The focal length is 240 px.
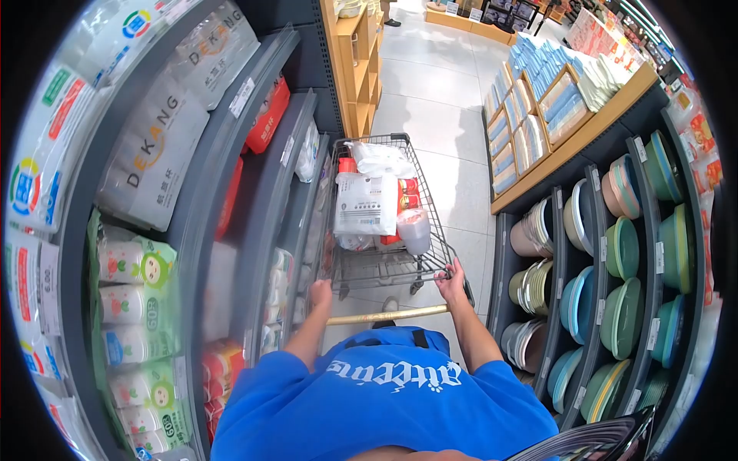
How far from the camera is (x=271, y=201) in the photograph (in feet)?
2.18

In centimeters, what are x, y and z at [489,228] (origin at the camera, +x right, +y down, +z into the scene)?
(98.6, -8.9, 172.6)

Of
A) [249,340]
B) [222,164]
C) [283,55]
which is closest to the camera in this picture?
[222,164]

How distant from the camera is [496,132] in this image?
1626 millimetres

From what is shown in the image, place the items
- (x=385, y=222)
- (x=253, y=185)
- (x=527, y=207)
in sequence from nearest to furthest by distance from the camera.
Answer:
(x=253, y=185) < (x=385, y=222) < (x=527, y=207)

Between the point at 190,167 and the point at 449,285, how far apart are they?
767mm

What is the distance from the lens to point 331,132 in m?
1.07

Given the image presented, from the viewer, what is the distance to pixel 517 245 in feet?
4.59

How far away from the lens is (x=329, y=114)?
0.95m

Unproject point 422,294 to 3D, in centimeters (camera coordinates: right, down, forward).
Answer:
(38.2, 38.5, 158.3)

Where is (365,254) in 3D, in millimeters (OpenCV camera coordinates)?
(-9, 82, 1294)

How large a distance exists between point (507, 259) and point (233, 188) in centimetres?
171.6

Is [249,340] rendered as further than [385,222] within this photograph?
No

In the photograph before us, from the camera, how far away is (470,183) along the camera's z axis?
5.873ft

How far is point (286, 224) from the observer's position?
1015 mm

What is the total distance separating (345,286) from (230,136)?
1326mm

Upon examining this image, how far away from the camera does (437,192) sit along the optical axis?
5.945ft

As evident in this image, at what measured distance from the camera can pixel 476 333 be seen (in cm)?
49.4

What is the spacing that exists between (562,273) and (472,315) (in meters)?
0.83

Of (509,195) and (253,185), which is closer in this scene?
(253,185)

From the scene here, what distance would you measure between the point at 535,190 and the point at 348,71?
1.24 metres

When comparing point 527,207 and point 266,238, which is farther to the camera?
point 527,207

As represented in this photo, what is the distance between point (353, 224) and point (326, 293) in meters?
0.38
